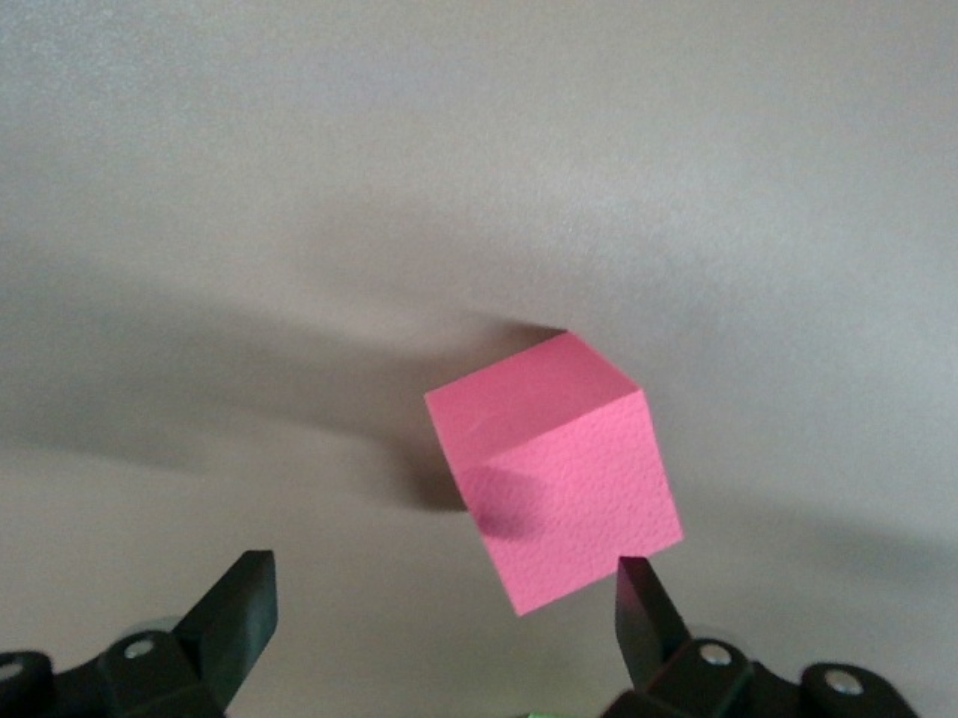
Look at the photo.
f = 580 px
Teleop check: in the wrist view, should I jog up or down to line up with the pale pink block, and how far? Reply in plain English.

According to the wrist camera, the pale pink block sits relative to the claw's center line at 4.1 centimeters up.

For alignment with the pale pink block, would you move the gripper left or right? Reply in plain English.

Relative to the end effector, the pale pink block falls on the right.

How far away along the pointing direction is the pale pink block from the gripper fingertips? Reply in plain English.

The along-axis distance from the fingertips to the pale pink block works out to 0.8 centimeters.

